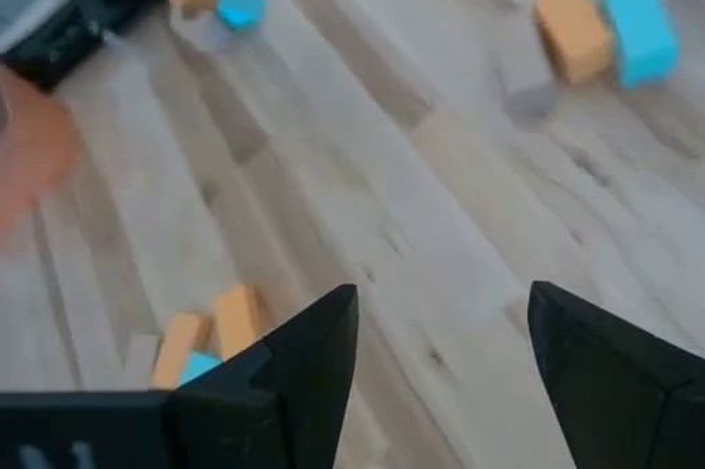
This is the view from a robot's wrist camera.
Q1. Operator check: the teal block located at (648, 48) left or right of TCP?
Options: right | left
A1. right

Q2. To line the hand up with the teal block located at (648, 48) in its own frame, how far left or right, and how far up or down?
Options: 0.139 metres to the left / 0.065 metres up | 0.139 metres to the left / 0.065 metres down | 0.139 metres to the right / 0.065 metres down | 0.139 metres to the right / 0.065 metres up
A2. 0.139 metres to the right / 0.065 metres up

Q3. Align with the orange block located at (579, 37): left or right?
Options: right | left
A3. right

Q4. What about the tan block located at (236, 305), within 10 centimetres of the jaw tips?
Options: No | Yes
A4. No

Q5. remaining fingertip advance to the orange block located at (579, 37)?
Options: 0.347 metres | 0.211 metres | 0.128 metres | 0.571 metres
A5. 0.211 metres

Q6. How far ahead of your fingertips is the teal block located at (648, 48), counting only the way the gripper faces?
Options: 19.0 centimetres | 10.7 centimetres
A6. 19.0 centimetres

